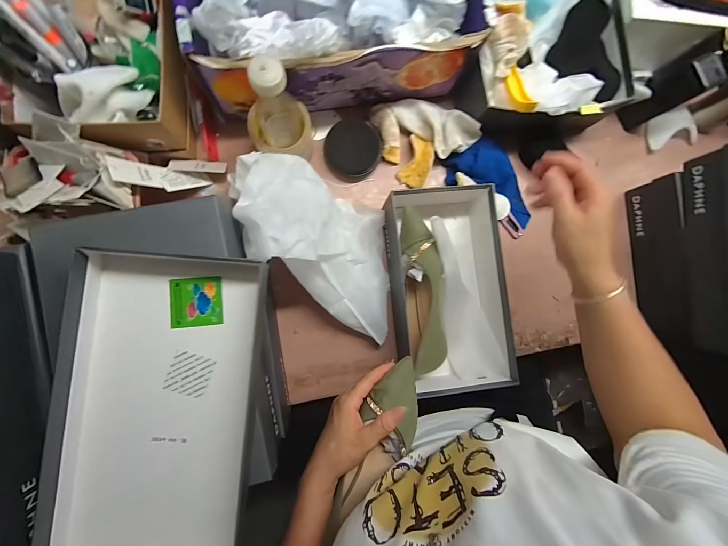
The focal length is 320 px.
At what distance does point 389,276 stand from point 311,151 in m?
0.253

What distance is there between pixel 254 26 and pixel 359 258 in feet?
1.080

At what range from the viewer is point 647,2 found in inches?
19.76

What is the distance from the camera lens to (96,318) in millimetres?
309

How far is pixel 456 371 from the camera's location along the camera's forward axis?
52.5 centimetres

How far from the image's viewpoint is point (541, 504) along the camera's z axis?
228 millimetres

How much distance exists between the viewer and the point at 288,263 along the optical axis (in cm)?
43.1

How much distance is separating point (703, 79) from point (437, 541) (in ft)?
2.371

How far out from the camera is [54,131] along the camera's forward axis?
0.394m

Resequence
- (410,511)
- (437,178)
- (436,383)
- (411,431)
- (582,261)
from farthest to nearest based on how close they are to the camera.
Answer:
(437,178)
(436,383)
(411,431)
(582,261)
(410,511)

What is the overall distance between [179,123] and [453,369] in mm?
562

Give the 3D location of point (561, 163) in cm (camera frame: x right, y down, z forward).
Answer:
(21.5, -11.9, 34.8)

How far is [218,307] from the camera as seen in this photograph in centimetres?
32.5

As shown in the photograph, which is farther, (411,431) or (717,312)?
(717,312)

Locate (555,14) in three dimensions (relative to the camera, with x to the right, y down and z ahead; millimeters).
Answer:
(324, -439, 541)

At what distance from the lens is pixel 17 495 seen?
0.866ft

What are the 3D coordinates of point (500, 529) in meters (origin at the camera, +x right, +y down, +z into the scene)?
(0.093, 0.175, 0.217)

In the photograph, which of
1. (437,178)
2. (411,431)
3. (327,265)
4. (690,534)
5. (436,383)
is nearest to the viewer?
(690,534)

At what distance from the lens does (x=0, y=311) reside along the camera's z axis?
11.35 inches

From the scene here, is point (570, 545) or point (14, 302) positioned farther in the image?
point (14, 302)

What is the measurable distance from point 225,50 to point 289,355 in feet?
1.425

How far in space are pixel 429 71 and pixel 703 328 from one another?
22.17 inches

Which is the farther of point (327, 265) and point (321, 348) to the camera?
point (321, 348)
